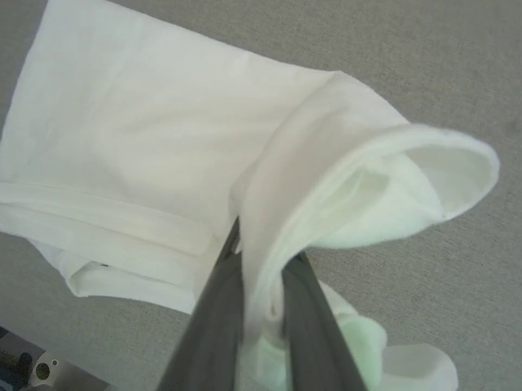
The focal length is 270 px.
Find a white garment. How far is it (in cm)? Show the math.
Location: (166, 125)
Edge pixels: (169, 307), (285, 64)
Apparent span = sqrt((285 - 169)^2 + (307 - 64)^2) = 269 px
Actual span: about 20.2 cm
Depth = focal length * actual span / apparent span = 270 * 20.2 / 269 = 20.3 cm
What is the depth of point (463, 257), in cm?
18.9
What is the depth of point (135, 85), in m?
0.198
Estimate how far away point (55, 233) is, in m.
0.194
